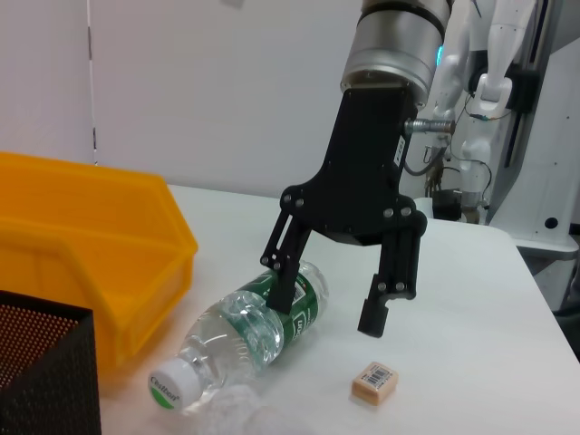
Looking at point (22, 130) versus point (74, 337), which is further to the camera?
point (22, 130)

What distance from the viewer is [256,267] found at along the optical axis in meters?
0.58

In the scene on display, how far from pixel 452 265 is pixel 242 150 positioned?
332 mm

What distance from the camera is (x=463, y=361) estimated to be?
458mm

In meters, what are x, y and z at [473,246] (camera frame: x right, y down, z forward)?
(0.232, 0.033, 0.679)

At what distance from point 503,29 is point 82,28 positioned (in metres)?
1.34

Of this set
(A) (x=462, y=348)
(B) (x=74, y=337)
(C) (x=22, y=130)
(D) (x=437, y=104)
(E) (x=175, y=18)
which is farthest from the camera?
(D) (x=437, y=104)

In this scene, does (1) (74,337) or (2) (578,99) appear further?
(2) (578,99)

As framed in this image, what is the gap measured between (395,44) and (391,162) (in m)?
0.08

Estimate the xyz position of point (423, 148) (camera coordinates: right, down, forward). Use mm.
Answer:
(636, -326, 2521)

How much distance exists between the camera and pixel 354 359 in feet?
1.47

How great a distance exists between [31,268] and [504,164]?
1.90 metres

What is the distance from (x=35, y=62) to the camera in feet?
2.12

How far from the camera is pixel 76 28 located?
729 mm

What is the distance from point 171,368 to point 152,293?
0.07 metres

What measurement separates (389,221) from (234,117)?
1.576ft

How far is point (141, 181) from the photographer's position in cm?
46.4

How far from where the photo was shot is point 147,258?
1.577 feet

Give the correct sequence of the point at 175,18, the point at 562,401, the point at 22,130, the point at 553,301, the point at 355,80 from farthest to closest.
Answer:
the point at 553,301
the point at 175,18
the point at 22,130
the point at 562,401
the point at 355,80

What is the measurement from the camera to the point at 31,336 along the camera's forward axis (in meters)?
0.30

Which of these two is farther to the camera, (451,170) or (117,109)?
(451,170)

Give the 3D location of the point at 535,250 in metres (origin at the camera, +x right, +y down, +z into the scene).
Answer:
(0.886, 0.109, 1.966)

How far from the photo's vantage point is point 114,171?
18.53 inches
